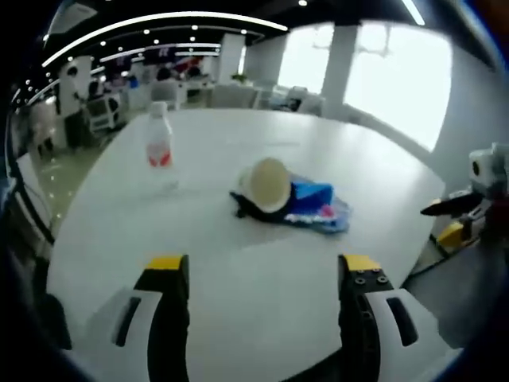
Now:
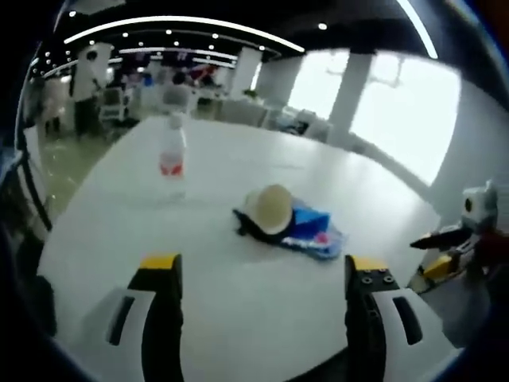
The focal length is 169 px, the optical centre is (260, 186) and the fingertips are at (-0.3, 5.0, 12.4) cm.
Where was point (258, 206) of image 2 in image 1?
[252, 184]
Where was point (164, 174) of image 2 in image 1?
[153, 166]
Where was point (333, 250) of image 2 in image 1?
[340, 223]
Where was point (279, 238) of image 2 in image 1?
[281, 215]
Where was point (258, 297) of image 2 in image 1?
[263, 282]
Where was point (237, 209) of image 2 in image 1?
[234, 191]
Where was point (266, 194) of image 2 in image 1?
[260, 170]
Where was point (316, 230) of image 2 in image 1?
[319, 203]
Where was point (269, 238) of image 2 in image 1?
[269, 217]
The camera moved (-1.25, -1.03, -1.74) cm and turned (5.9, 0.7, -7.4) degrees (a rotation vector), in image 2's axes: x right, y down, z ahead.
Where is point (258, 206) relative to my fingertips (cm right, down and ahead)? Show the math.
Same point in image 1: (252, 184)
Lens distortion: small
With the camera's turn undone = (252, 184) rotated by (-5.9, -0.7, 7.4) degrees = (249, 200)
Parallax in x = 249 - 258 = -9 px, too small to triangulate
Depth by eye ≈ 24.8 cm
Right of the camera = (x - centre x) * depth / focal length = (258 - 260) * 24.8 / 169 = -0.3 cm
Down from the camera = (y - centre y) * depth / focal length = (206 - 186) * 24.8 / 169 = 2.9 cm
From the fingertips = (right, down, depth) - fingertips = (-0.3, 2.9, 24.8) - (-0.3, 5.0, 12.4) = (0.0, -2.1, 12.4) cm
Would the fingertips close on that exact spot? no
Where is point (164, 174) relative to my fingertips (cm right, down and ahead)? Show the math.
Same point in image 1: (153, 166)
Lens distortion: too large to triangulate
Depth by eye ≈ 28.2 cm
Right of the camera ≈ -18.3 cm
Down from the camera ≈ -2.2 cm
From the fingertips = (right, down, depth) - fingertips = (-18.3, -2.2, 28.2) - (-0.3, 5.0, 12.4) = (-18.0, -7.2, 15.8) cm
Would the fingertips close on that exact spot? no
